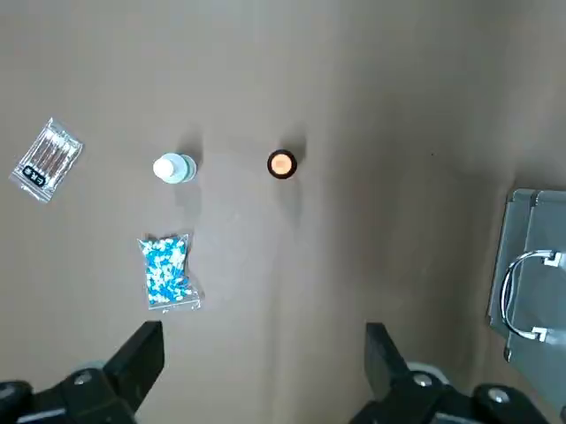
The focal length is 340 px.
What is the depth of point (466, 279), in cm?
60.6
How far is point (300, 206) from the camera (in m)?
0.596
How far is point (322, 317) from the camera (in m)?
0.619
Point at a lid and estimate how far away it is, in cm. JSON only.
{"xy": [531, 291], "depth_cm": 45.1}
